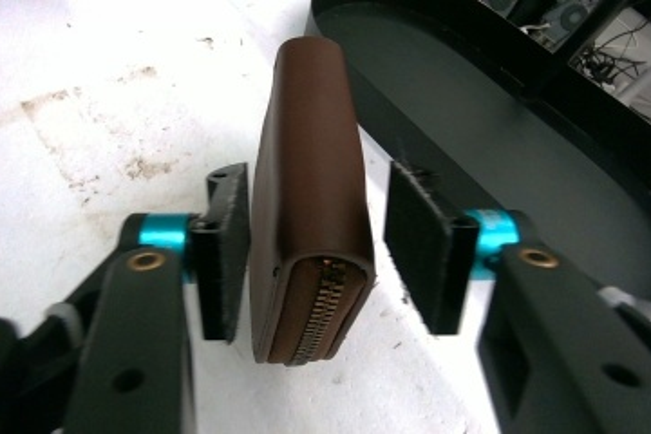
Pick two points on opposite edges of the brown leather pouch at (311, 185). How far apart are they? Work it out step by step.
True span ≈ 11.4 cm
Edges: (311, 38), (311, 360)
Apparent span = 360 − 38 = 322 px
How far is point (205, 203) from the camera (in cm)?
19.5
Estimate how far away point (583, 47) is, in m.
0.255
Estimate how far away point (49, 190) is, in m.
0.183
